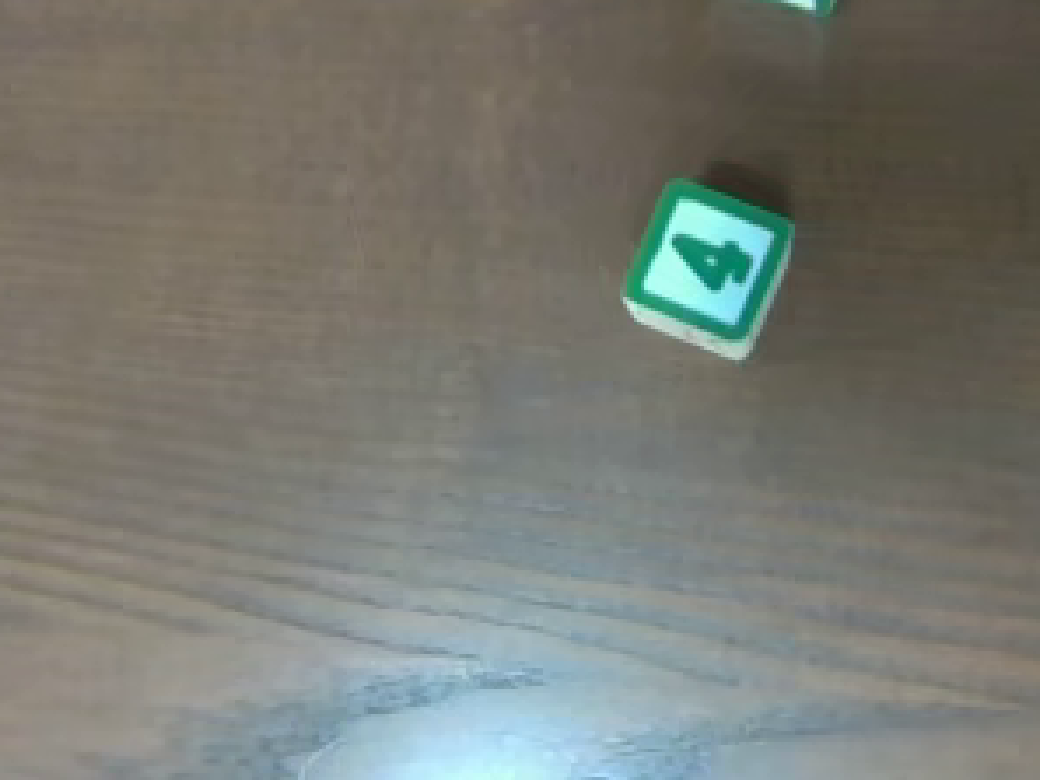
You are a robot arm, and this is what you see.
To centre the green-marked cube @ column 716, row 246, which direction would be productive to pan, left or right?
right
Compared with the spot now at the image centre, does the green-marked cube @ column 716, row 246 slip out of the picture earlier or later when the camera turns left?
earlier
